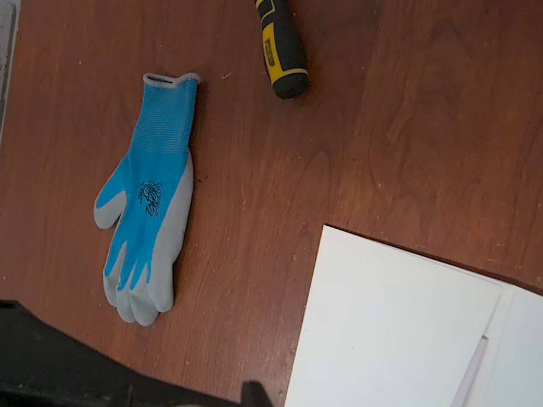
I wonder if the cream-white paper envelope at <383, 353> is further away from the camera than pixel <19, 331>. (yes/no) yes
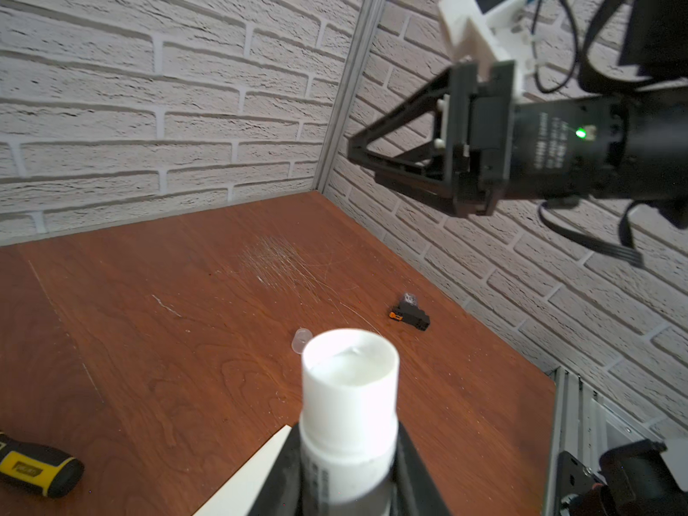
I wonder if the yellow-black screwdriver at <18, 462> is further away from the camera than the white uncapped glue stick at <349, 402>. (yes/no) yes
